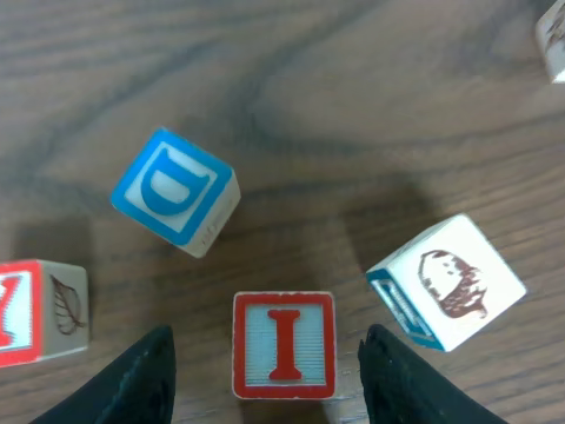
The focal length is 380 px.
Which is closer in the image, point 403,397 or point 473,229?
point 403,397

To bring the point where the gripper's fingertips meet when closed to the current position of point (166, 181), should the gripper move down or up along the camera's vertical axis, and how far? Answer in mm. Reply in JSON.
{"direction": "up", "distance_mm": 43}

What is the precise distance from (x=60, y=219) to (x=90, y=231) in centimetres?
1.3

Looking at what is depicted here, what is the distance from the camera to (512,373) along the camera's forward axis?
139 mm

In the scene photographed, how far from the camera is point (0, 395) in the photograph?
130 millimetres

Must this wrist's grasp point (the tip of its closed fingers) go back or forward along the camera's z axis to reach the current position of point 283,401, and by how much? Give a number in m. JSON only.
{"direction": "forward", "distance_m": 0.039}

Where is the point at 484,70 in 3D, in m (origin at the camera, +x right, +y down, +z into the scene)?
(0.087, -0.061, 0.167)

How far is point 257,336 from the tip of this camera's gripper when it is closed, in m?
0.013

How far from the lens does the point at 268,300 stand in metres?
0.110

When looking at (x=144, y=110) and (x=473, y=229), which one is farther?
(x=144, y=110)

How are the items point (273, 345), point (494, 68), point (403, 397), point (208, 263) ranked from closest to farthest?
point (403, 397) → point (273, 345) → point (208, 263) → point (494, 68)

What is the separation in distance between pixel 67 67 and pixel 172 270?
0.331ft

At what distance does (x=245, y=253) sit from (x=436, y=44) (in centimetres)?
12.3

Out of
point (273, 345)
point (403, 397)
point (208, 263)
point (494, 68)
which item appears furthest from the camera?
point (494, 68)

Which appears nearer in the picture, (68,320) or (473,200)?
(68,320)

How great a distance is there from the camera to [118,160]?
0.152 meters

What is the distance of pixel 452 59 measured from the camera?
168mm

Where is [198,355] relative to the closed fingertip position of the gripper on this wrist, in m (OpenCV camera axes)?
(-0.025, 0.018, 0.041)

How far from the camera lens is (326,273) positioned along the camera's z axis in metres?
0.145

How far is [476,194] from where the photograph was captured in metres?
0.154

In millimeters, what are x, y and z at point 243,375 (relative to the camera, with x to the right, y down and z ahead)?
(-11, 45, 105)

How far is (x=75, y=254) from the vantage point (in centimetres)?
14.2

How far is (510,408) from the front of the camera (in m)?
0.136

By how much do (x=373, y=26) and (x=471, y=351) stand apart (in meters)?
0.139

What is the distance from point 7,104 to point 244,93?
0.331ft

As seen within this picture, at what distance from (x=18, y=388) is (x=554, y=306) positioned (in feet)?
0.648

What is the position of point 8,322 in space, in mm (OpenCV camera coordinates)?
(-80, 32, 107)
